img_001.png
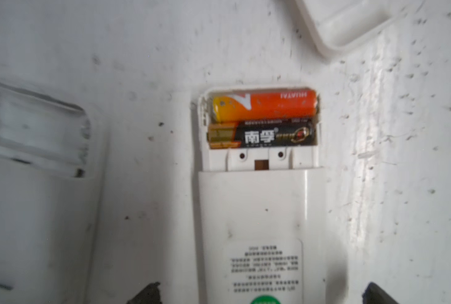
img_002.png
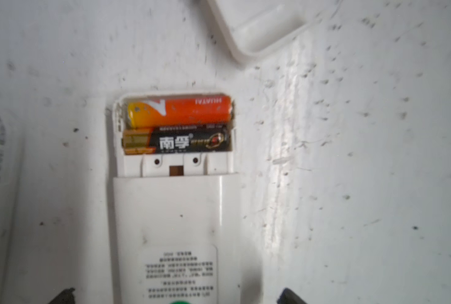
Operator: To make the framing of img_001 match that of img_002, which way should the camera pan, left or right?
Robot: right
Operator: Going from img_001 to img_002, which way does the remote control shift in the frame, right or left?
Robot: left
